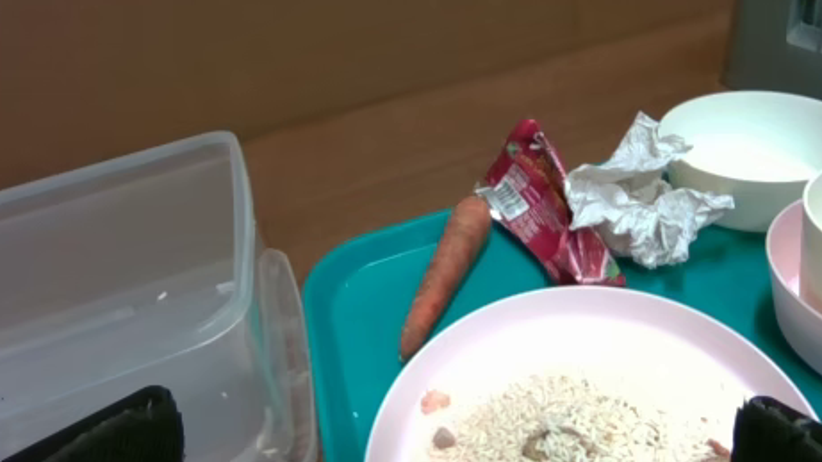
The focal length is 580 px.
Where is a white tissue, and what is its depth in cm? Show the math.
Location: (646, 214)
Opposite edges: (606, 162), (687, 243)
Size in pixels = sqrt((687 - 606)^2 + (243 - 162)^2) = 115 px
Physical size ≈ 6.4 cm
Distance = focal length * physical size / size in pixels = 580 * 6.4 / 115 = 32.3 cm
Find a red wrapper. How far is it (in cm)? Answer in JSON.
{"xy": [523, 184], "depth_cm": 40.1}
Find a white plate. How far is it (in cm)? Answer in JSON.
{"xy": [587, 327], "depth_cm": 29.9}
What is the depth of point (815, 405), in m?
0.26
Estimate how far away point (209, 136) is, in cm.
34.8
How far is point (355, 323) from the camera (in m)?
0.35
